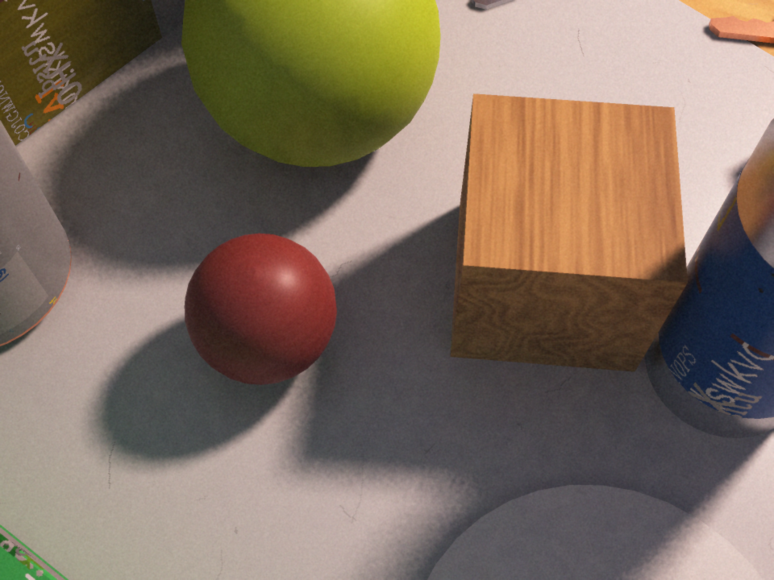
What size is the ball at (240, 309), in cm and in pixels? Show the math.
Physical span ≈ 3.8 cm
Edge pixels: (185, 309), (336, 309)
Apparent span = 336 − 185 = 151 px
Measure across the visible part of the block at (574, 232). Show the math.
Physical span ≈ 7.2 cm
Edge pixels: (565, 366), (583, 101)
Apparent span = √((583 − 565)² + (366 − 101)²) = 266 px
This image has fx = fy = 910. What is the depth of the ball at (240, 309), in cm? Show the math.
Depth = focal length × physical span / apparent span = 910 × 3.8 / 151 = 22.9 cm
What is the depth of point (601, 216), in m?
0.218
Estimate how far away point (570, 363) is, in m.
0.254
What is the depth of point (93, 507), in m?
0.237
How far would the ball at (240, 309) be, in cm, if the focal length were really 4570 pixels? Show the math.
Depth = focal length × physical span / apparent span = 4570 × 3.8 / 151 = 115.0 cm
